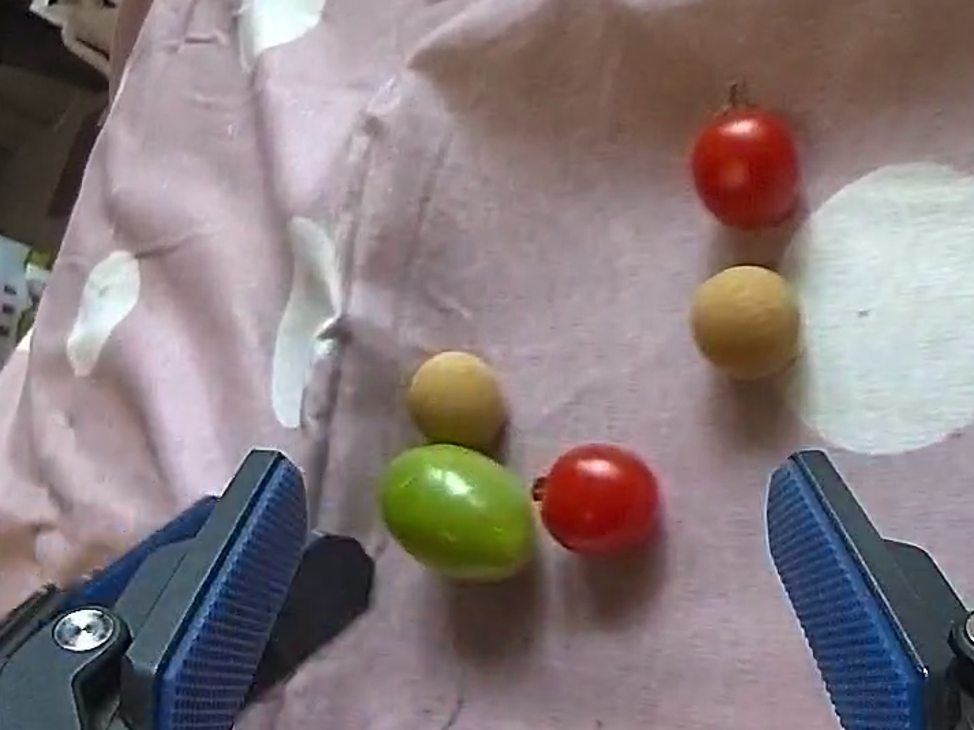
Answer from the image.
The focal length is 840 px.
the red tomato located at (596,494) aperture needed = 29 mm
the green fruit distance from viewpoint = 198 mm
